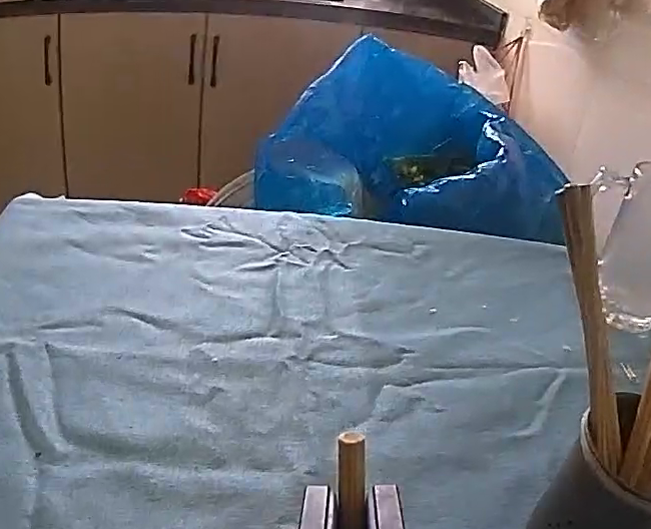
Q: What depth would a depth sensor at the camera report for pixel (471, 257)? Tell me briefly.
A: I'd estimate 612 millimeters.
Q: Pixel (81, 315) closer than 330 millimeters to the lens? Yes or no?
A: No
Q: Determine whether pixel (173, 65) or pixel (150, 311) is closer to the camera. Tell me briefly.
A: pixel (150, 311)
Q: Does pixel (10, 32) lie beyond 2000 millimeters of the camera? Yes or no?
A: No
Q: Tell me the distance from the viewpoint to pixel (284, 242). Tell me briefly.
A: It's about 585 millimeters away.
Q: How distant is pixel (284, 242) from pixel (25, 154)? Tell me briefly.
A: Roughly 1246 millimeters in a straight line.
